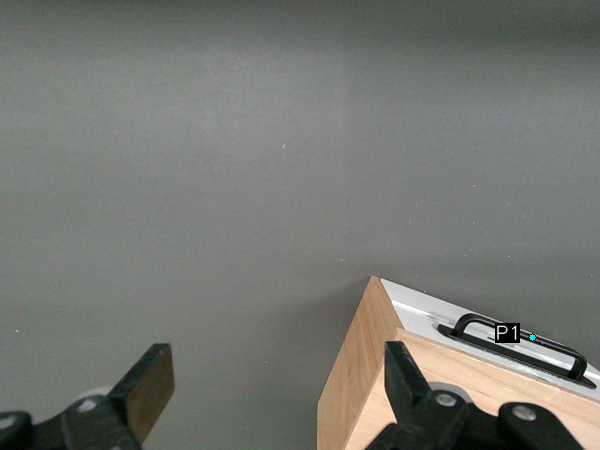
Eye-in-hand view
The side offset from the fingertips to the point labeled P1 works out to 29 cm right.
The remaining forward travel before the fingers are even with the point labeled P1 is 27 cm.
